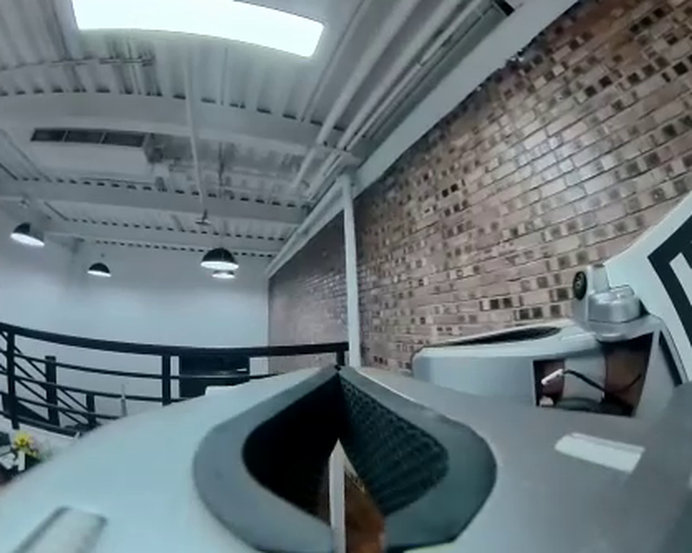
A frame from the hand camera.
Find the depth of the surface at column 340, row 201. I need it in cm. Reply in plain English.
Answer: It's 272 centimetres away.
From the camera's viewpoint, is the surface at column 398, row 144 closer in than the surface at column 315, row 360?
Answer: yes
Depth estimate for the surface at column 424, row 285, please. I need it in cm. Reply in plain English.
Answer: It's about 155 centimetres away.
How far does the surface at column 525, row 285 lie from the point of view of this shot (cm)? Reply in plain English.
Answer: 97 centimetres.
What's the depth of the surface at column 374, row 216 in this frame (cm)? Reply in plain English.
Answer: 209 centimetres from the camera.
